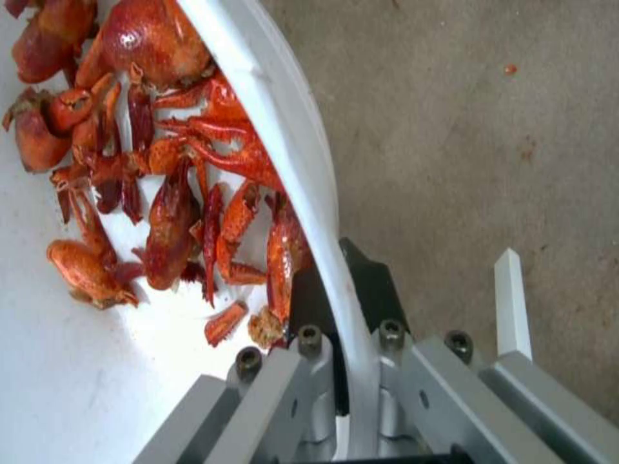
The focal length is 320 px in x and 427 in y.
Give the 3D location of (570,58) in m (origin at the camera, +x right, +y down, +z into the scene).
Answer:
(0.493, -0.252, 0.583)

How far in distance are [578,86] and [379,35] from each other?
395 mm

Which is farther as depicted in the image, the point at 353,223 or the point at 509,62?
the point at 353,223

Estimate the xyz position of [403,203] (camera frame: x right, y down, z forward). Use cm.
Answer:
(25.1, -6.4, 82.2)

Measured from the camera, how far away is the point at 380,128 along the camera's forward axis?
78.2 centimetres

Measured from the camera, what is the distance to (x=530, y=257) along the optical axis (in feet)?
2.42

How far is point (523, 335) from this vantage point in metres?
0.58

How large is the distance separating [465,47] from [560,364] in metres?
0.65

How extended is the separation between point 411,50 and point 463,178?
25.3 centimetres

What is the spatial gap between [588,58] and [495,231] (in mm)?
304

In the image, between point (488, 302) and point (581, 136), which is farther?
point (488, 302)

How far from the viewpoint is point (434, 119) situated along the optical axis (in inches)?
28.39

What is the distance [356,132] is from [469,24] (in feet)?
0.97

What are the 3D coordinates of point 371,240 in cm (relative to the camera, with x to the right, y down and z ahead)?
(18.1, 0.9, 89.7)

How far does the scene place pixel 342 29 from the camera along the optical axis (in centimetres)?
73.8

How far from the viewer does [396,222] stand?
2.783 feet

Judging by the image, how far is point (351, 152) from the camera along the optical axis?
0.83 m

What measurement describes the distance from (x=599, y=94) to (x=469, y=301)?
0.43 metres

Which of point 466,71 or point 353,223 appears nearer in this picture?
point 466,71

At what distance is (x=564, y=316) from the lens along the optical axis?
75.5 cm

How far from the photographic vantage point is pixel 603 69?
0.57 m
